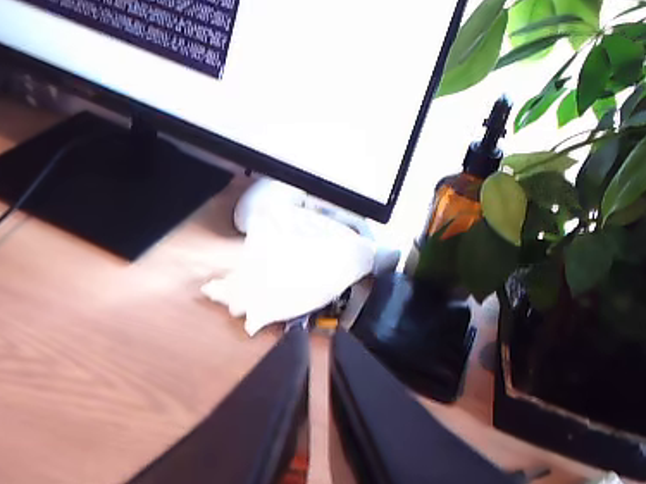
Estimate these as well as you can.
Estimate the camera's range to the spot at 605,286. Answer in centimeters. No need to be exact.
53 centimeters.
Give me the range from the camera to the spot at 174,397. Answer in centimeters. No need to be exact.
55 centimeters.
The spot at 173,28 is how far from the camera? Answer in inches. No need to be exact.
23 inches.
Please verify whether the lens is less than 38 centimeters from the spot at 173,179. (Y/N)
N.
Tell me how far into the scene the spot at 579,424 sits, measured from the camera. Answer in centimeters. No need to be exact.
57 centimeters.
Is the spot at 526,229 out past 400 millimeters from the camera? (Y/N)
Y.
